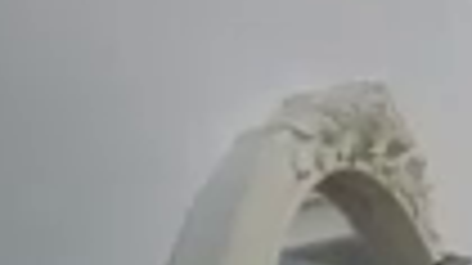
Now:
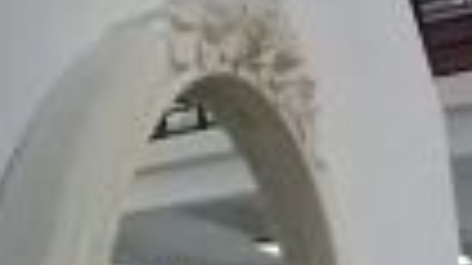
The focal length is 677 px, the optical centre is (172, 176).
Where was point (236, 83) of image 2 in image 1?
[353, 174]
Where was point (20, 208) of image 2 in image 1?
out of view
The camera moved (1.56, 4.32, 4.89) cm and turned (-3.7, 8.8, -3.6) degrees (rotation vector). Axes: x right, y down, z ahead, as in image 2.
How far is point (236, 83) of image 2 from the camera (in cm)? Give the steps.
Same point in image 1: (353, 174)
Lens distortion: small
Without the rotation = (353, 174) rotated by (3.7, -8.8, 3.6) degrees = (247, 139)
Parallax in y = 139 - 83 = 56 px
Pixels from centre = 139 - 176 = -37 px
Depth = (focal length × move down - pixels from centre × move ahead) / parallax = (677 × 4.32 - (-37) × 4.89) / 56 = (2924.64 - (-180.93)) / 56 = 3105.57 / 56 = 55.5 cm
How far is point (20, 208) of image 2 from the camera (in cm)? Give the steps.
Same point in image 1: out of view, so can't triangulate
Depth ≈ 33.7 cm
